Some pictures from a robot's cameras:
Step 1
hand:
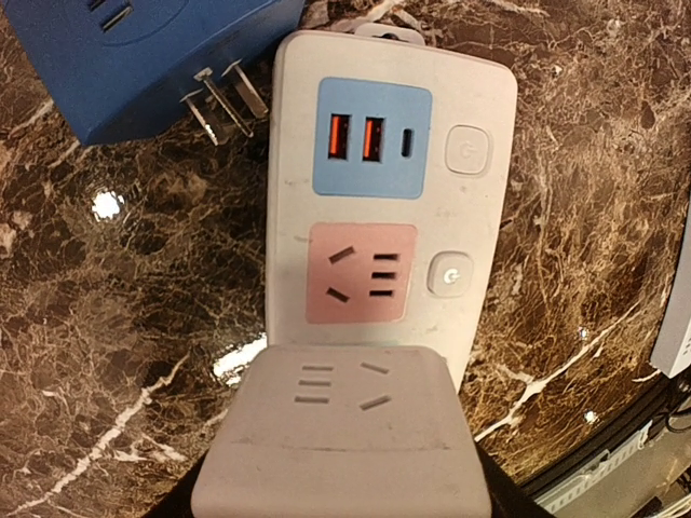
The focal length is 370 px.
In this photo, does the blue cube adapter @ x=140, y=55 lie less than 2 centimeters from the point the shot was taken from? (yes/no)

no

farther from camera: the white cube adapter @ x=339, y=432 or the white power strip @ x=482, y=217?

The white power strip is the more distant one.

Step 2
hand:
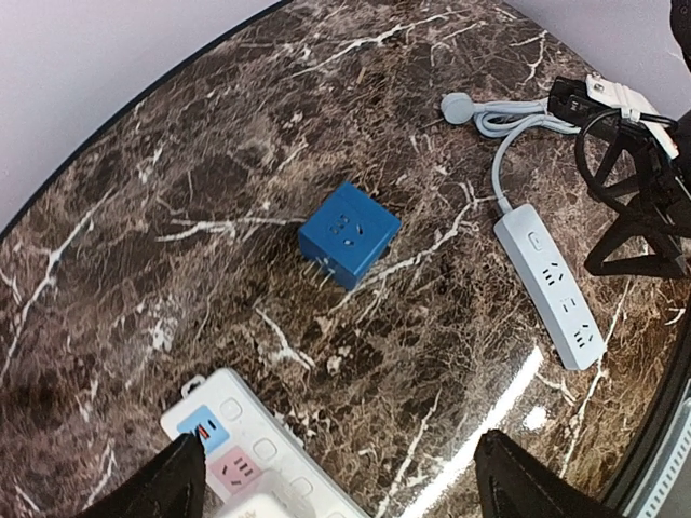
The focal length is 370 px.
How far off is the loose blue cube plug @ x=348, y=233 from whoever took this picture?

I'd estimate 28.3 centimeters.

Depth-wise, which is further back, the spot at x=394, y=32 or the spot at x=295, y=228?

The farther one is the spot at x=394, y=32.

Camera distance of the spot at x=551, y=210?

About 36.8 centimeters.

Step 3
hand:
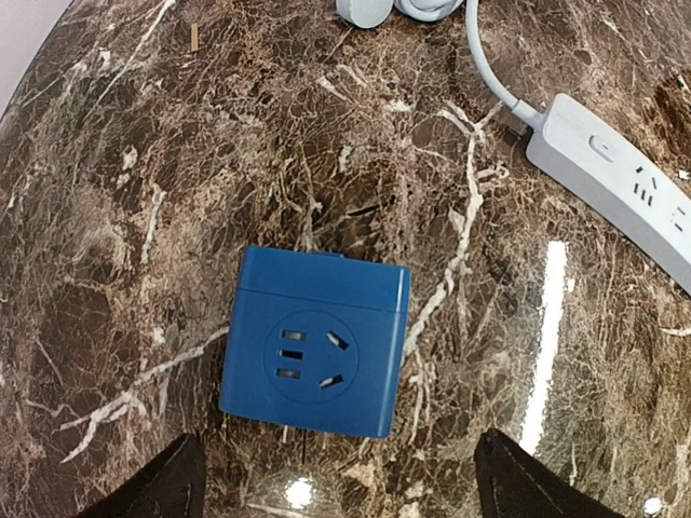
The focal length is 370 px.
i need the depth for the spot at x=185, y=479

The spot at x=185, y=479 sits about 7.7 centimeters away.

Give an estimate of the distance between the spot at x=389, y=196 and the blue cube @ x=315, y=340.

Close to 9.9 centimeters.

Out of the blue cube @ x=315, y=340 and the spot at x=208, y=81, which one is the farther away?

The spot at x=208, y=81, it's more distant.

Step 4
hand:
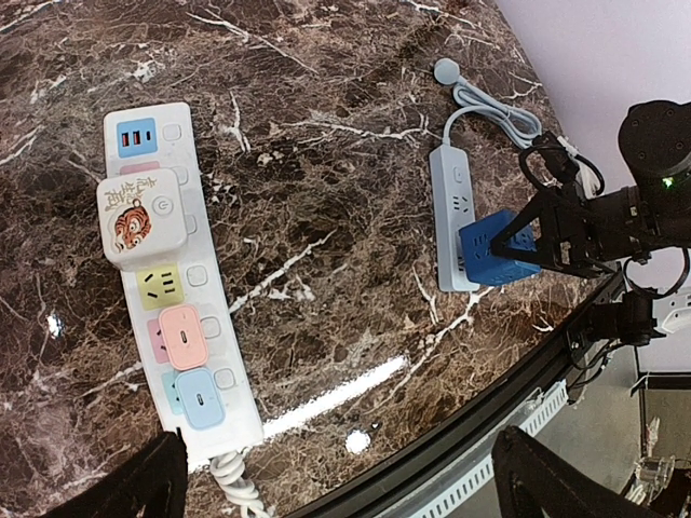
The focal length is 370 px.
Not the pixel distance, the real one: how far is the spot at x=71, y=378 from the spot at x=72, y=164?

About 18.6 centimeters, straight-line.

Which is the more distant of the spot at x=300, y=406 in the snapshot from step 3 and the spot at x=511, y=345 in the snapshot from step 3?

The spot at x=511, y=345 in the snapshot from step 3 lies farther out.

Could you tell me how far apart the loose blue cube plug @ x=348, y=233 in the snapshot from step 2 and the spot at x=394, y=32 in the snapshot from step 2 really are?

approx 33.1 centimeters

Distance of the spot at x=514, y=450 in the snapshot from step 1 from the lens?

Approximately 22.0 centimeters.

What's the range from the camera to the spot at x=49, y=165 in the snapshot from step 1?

Looks like 11.1 centimeters.

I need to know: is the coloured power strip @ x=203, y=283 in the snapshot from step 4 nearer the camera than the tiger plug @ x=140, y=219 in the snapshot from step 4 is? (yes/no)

no

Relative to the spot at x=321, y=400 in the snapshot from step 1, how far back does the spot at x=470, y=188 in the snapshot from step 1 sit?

The gap is 3.2 centimeters.

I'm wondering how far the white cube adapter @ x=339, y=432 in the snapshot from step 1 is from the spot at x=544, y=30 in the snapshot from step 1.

My estimate is 17.5 centimeters.

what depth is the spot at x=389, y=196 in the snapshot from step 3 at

The camera is 19.0 centimeters from the spot at x=389, y=196 in the snapshot from step 3.

